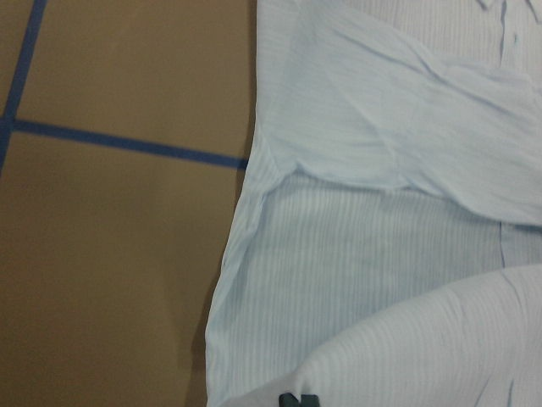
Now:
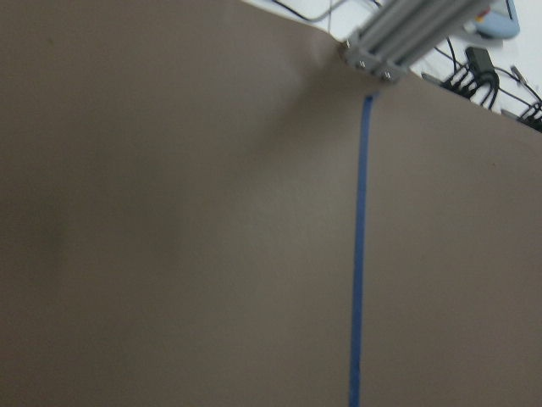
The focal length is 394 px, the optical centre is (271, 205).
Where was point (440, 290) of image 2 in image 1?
out of view
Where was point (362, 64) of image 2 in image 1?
out of view
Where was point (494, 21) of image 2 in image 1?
out of view
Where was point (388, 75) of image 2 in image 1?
out of view
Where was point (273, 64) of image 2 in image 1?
out of view
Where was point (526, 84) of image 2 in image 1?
out of view
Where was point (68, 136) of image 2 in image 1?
out of view
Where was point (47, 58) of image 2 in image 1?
out of view
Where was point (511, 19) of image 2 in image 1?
out of view
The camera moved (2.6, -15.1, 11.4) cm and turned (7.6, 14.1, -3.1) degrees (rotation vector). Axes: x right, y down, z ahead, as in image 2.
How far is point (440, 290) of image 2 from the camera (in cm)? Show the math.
Same point in image 1: out of view, so can't triangulate
Estimated depth: about 36.9 cm
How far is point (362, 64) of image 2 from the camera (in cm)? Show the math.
Same point in image 1: out of view, so can't triangulate
Estimated depth: about 39.5 cm
